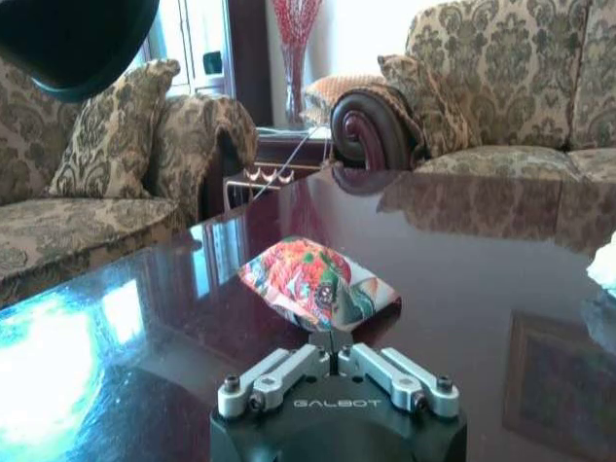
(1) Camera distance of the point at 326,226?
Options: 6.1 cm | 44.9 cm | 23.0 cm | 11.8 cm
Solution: 44.9 cm
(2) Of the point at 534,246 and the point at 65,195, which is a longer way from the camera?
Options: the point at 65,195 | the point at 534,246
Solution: the point at 65,195
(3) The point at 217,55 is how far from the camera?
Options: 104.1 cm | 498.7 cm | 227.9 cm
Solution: 227.9 cm
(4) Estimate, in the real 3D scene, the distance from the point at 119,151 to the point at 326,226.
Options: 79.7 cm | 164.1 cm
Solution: 79.7 cm
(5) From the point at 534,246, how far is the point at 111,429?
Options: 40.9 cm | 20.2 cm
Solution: 40.9 cm
